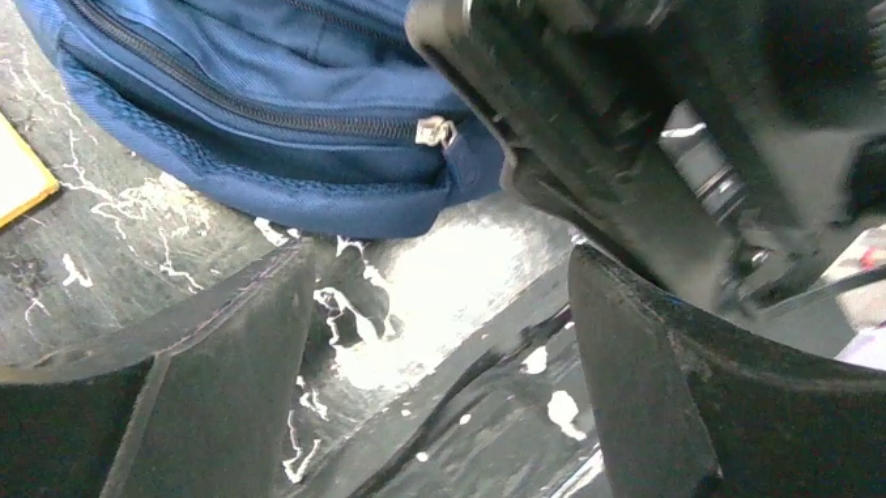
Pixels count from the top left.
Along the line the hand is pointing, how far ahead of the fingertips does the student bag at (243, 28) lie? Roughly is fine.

Estimated 9 centimetres.

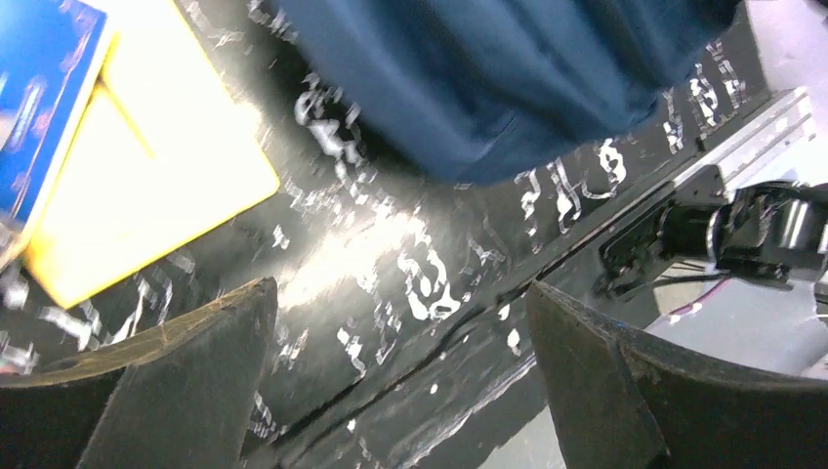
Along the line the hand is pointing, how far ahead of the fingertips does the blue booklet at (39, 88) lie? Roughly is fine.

Estimated 13 centimetres.

